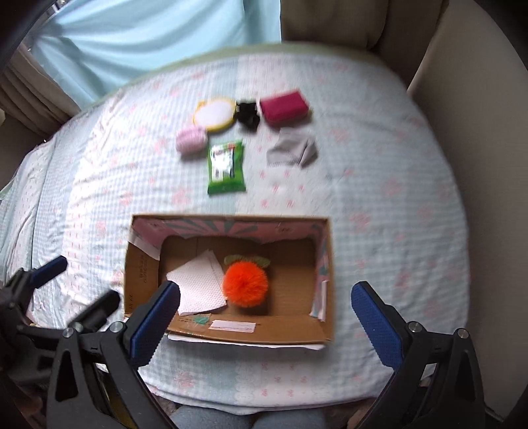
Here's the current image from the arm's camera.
position of the orange pom-pom wrt camera, x right, y down, z forward, units centimetres?
=> (-2.7, 8.6, 27.9)
Camera-frame coordinates of the green wipes pack (x right, y down, z forward), in centimetres?
=> (-7.6, -12.5, 37.3)
in camera coordinates (x right, y down, z forward), what is the position of the pink plush? use centimetres.
=> (-14.8, -17.5, 36.9)
